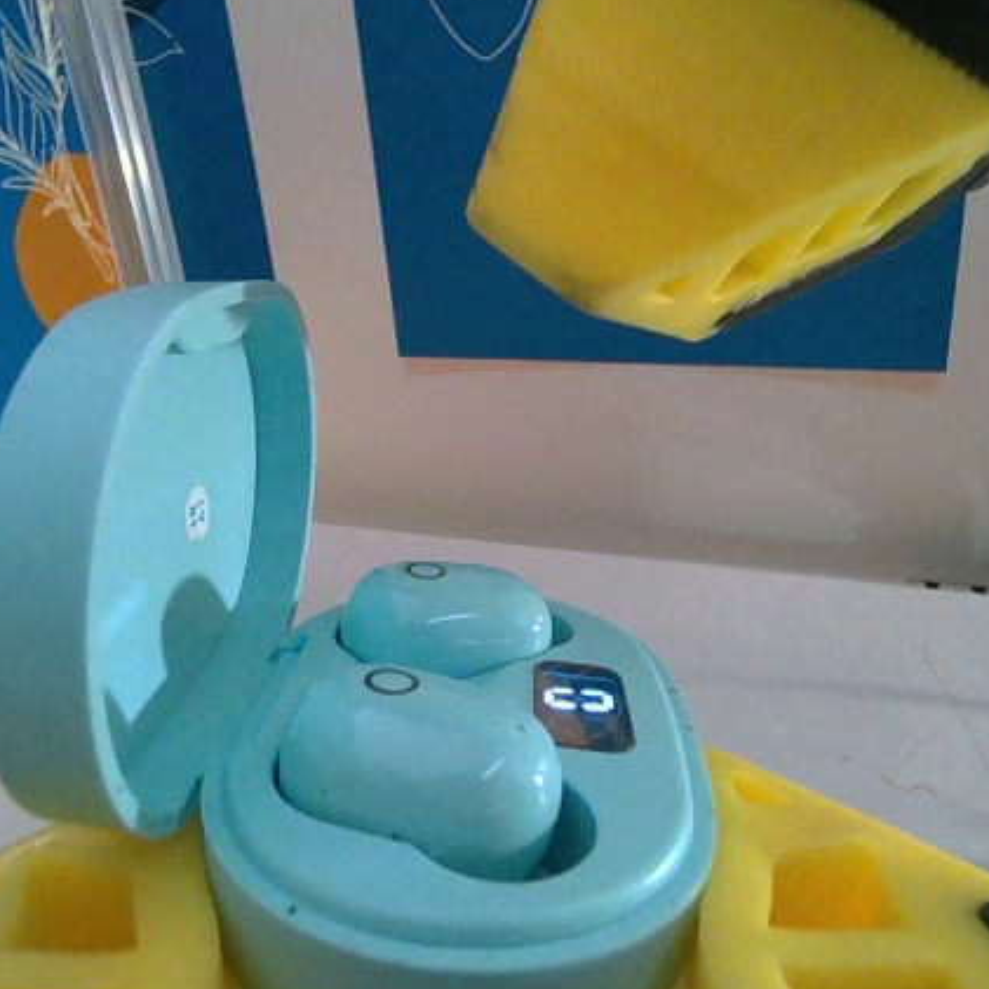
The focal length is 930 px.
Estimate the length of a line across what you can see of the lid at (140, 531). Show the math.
Real size: about 3.7 cm
Opposite edges: (90, 823), (184, 284)
Size in pixels = sqrt((184 - 90)^2 + (823 - 284)^2) = 547 px
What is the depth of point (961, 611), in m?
0.585
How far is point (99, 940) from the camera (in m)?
0.068
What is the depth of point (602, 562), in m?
0.689
